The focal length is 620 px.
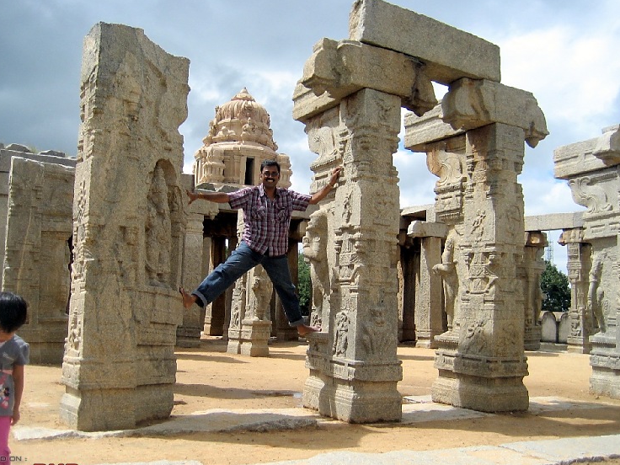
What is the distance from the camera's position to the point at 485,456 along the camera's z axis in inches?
193

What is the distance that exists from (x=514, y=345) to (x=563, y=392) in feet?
10.4

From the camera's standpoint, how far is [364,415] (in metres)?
6.22

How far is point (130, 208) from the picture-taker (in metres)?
5.39

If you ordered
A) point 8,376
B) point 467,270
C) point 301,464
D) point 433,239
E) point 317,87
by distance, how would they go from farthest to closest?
point 433,239 → point 467,270 → point 317,87 → point 301,464 → point 8,376

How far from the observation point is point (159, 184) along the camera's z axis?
5.93 metres

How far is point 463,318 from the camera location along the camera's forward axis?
8.00m

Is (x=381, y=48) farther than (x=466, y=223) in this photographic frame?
No

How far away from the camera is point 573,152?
35.4 ft

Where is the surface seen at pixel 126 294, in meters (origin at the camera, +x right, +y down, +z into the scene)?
(-1.59, 0.54, 5.37)

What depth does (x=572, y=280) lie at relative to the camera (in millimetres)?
20069

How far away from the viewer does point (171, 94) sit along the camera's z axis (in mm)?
6205

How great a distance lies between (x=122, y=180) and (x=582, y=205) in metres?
8.48

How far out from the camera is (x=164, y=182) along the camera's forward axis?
19.6 ft

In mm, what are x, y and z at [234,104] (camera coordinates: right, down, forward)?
(-3013, -5101, 24822)

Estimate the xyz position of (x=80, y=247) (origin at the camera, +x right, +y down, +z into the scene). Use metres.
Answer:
(-1.96, 0.13, 5.30)

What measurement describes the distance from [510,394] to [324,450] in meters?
3.45

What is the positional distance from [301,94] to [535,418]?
4.80 meters

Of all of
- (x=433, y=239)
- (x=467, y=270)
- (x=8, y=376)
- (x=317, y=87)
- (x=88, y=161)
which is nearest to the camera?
(x=8, y=376)

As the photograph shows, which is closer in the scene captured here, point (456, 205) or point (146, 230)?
point (146, 230)

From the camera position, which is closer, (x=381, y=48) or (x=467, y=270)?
(x=381, y=48)

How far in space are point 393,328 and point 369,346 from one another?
35 centimetres

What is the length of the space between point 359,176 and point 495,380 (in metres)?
3.12
